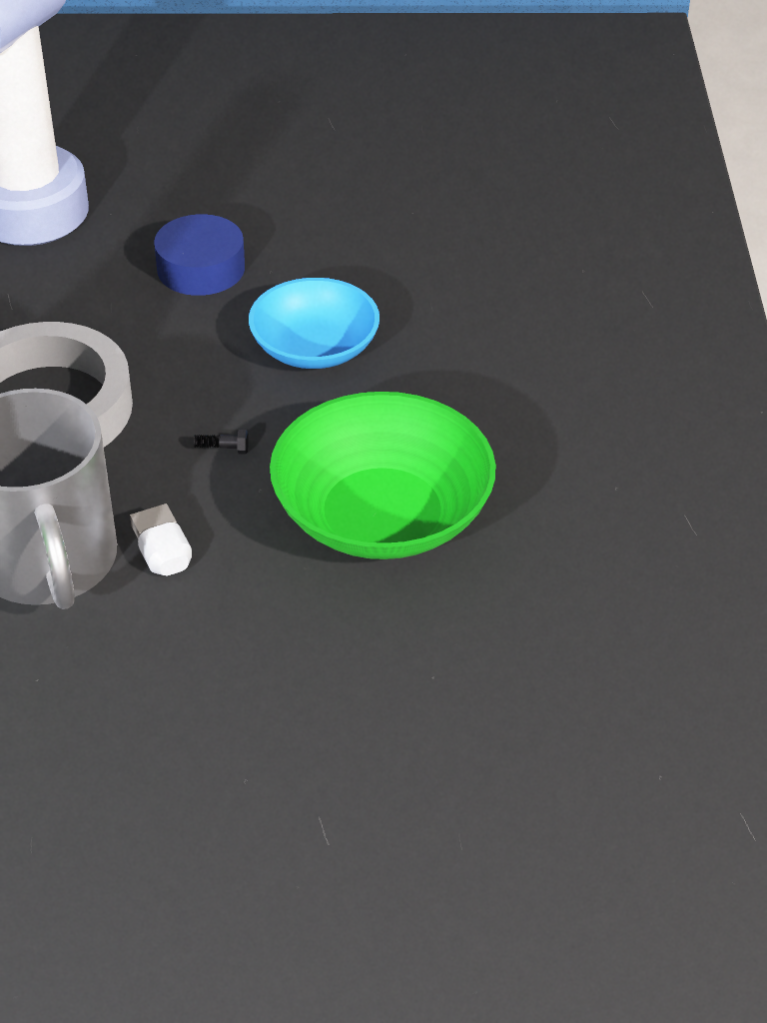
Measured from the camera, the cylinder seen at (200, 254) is 114 centimeters away.
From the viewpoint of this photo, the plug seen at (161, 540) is 96 centimeters away.
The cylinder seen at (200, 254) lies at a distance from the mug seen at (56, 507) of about 28 centimeters.
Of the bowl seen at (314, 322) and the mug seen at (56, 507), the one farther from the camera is the bowl.
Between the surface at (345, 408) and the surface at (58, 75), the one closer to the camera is the surface at (345, 408).
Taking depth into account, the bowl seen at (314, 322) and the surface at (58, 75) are 35 centimeters apart.
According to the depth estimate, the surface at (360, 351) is 108 centimeters from the camera.
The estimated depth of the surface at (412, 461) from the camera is 102 centimeters.
